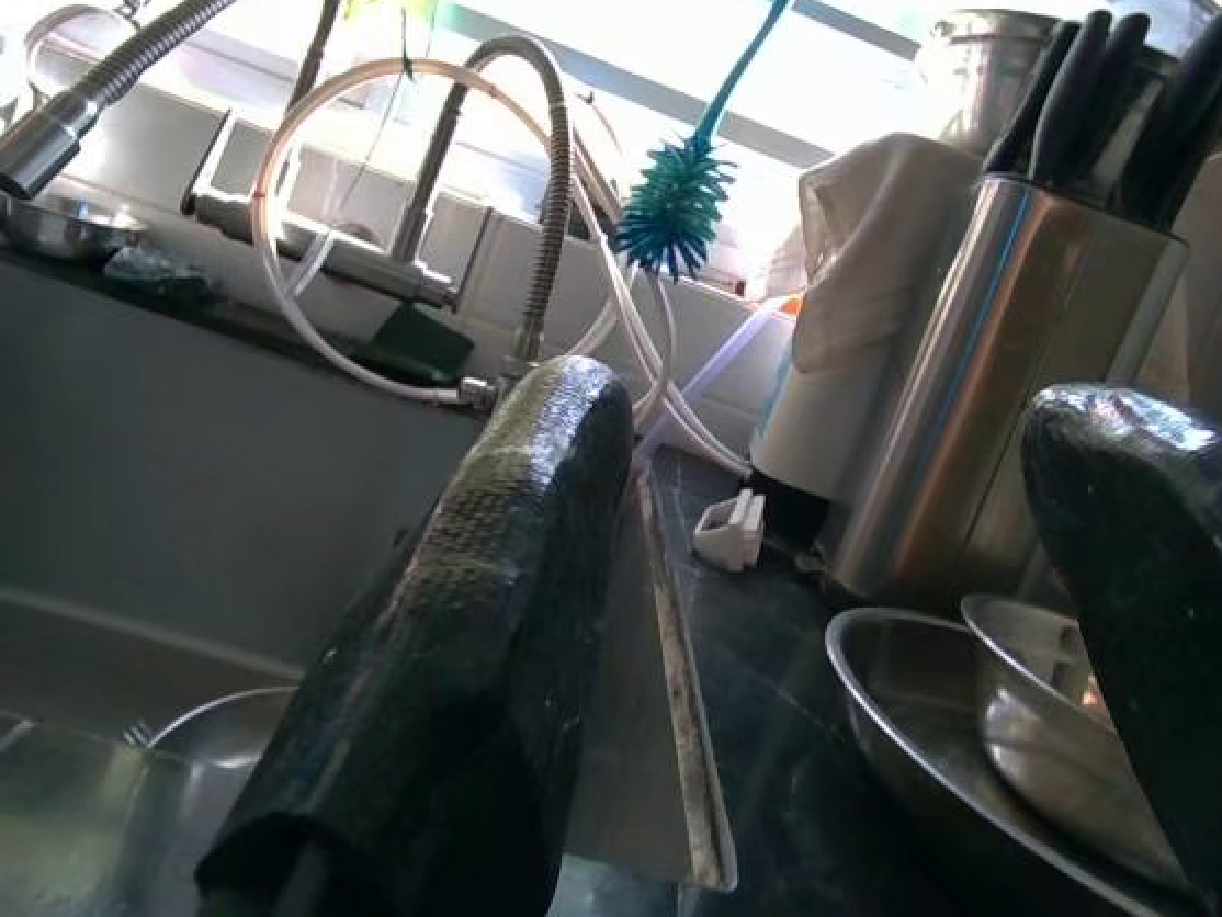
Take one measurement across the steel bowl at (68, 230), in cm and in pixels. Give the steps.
Actual size: about 4.2 cm
Edges: (63, 260), (75, 197)
Size in the image = sqrt((75 - 63)^2 + (260 - 197)^2) = 64 px
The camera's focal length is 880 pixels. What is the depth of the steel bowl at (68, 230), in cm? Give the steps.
Distance = focal length * actual size / size in the image = 880 * 4.2 / 64 = 57.8 cm
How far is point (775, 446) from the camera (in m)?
0.57
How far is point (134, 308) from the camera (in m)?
0.57
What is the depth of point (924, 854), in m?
0.26
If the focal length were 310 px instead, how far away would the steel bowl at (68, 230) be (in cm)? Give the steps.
Distance = focal length * actual size / size in the image = 310 * 4.2 / 64 = 20.3 cm
